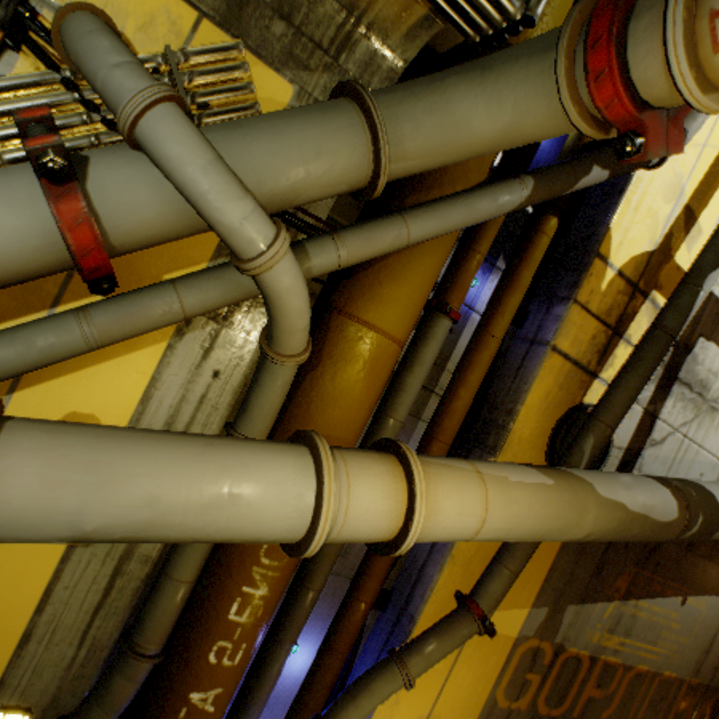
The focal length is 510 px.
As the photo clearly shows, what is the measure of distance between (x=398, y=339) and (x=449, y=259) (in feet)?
4.18

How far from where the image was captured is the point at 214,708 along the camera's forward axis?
11.5ft

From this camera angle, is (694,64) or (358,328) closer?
(694,64)

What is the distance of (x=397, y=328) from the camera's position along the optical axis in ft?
11.8

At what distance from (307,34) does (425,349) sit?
7.63 feet

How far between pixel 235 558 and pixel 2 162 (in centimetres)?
272

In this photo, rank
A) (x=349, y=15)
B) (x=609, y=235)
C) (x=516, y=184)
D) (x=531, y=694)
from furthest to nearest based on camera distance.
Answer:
(x=531, y=694), (x=609, y=235), (x=516, y=184), (x=349, y=15)

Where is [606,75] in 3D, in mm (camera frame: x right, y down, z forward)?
(1028, -1189, 2195)

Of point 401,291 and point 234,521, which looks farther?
point 401,291

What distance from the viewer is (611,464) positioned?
537 cm

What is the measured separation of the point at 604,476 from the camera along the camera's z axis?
369 centimetres

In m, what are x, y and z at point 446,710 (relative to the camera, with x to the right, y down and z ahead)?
(0.82, 3.37, 4.95)

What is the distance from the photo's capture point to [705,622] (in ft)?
22.5

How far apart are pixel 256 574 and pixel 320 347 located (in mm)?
1609

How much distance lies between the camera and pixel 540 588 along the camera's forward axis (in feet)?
17.2

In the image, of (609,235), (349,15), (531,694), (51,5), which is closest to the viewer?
(51,5)

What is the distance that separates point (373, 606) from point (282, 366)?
2.84m

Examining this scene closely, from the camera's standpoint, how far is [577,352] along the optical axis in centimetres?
484

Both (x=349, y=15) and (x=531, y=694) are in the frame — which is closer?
(x=349, y=15)

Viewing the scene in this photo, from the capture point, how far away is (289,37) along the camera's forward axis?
124 inches

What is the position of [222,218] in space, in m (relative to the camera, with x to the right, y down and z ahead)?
(-0.63, -0.64, 2.30)

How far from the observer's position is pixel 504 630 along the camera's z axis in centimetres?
511

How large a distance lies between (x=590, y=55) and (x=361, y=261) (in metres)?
1.59
